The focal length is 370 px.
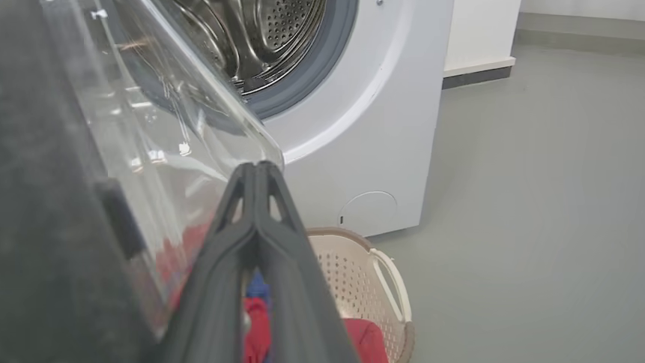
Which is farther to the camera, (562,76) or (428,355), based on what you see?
(562,76)

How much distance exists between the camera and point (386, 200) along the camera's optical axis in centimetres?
69.8

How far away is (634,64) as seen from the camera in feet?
4.577

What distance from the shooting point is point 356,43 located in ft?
1.708

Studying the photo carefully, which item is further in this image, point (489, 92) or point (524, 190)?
point (489, 92)

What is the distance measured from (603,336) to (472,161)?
46.8 centimetres

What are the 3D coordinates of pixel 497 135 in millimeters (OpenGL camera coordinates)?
(478, 130, -1073)

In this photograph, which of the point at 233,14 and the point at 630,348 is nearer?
the point at 630,348

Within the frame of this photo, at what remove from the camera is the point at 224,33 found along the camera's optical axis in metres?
0.796

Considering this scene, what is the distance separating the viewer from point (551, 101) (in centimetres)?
120.9

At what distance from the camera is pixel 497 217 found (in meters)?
0.819

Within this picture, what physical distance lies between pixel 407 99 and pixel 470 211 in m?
0.372

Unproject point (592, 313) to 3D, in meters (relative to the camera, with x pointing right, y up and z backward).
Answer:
(0.423, -0.208, -0.642)

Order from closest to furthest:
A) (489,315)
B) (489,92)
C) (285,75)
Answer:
1. (285,75)
2. (489,315)
3. (489,92)

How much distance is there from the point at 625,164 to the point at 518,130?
9.75 inches

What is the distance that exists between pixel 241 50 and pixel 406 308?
0.653 meters

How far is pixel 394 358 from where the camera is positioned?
48.7 cm

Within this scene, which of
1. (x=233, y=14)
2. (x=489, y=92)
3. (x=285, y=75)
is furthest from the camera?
(x=489, y=92)

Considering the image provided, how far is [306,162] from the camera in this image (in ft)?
1.947

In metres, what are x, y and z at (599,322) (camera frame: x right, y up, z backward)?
(0.427, -0.218, -0.630)

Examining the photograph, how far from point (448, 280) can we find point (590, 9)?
5.080ft

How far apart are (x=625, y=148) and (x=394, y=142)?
74.3 centimetres

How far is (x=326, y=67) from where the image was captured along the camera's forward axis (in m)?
0.526
